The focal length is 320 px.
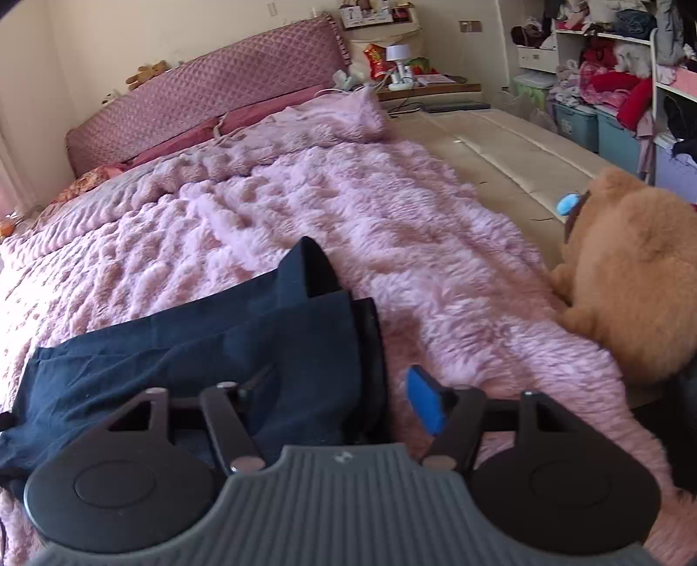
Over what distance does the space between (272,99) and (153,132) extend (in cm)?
78.7

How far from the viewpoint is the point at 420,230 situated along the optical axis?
1.034ft

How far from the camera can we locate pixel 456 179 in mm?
472

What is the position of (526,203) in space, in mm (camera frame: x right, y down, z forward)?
(278, -137, 428)

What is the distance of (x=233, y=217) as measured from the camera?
15.40 inches

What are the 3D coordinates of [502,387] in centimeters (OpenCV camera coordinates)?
(8.1, 4.8, 15.0)

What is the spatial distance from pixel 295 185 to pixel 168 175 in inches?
15.90

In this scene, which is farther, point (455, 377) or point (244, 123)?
point (244, 123)

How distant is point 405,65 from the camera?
1093mm

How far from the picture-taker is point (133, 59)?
4.703 feet

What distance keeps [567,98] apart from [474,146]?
4.443ft

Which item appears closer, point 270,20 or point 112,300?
point 112,300

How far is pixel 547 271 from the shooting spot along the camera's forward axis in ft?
0.906

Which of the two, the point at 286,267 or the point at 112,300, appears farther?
the point at 112,300

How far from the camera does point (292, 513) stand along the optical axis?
0.143 ft

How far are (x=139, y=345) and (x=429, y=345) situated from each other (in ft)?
0.822

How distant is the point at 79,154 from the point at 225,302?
2357 mm

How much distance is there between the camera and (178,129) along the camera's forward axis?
158.2cm

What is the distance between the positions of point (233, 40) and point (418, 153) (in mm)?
1827

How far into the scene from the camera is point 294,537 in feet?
0.127

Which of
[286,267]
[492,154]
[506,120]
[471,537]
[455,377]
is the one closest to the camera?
[471,537]

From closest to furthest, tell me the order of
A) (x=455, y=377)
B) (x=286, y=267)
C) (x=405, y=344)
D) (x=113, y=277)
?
1. (x=455, y=377)
2. (x=405, y=344)
3. (x=286, y=267)
4. (x=113, y=277)

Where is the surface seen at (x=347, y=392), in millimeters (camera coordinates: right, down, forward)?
(2, 47, 153)
